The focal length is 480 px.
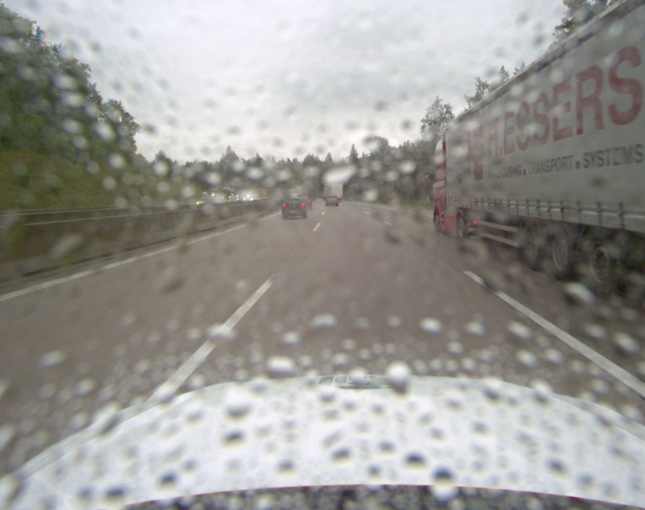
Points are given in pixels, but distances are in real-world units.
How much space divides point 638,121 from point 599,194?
124cm

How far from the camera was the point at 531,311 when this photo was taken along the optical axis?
20.0 ft

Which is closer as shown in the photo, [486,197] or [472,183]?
[486,197]

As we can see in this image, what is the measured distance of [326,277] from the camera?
9.22m

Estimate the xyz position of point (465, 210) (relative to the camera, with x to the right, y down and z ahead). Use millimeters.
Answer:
(4283, -1311, 14062)

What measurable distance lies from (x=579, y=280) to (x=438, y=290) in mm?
2129

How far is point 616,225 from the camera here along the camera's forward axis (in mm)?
6012

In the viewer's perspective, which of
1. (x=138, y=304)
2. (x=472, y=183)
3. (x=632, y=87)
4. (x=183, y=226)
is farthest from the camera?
(x=183, y=226)

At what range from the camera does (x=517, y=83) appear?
9548mm

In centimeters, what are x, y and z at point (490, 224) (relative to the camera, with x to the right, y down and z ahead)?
(495, -90, 1382)

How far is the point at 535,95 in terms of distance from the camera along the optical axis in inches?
335

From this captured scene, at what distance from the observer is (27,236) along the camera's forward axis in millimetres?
10327

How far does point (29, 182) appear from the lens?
49.8 meters

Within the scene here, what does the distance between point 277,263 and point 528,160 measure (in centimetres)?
577

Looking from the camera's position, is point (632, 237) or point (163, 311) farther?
point (163, 311)

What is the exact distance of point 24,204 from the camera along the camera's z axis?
46.5 metres

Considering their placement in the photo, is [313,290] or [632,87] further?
[313,290]

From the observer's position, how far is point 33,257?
1039cm

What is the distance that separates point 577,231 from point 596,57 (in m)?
2.60

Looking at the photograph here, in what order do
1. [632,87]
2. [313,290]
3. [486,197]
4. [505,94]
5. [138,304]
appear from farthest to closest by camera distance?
1. [486,197]
2. [505,94]
3. [313,290]
4. [138,304]
5. [632,87]

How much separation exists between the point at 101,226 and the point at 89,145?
245 ft

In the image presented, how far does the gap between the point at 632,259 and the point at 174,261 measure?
9.52 metres

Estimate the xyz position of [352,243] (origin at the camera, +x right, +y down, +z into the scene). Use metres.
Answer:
(0.96, -0.37, 14.91)
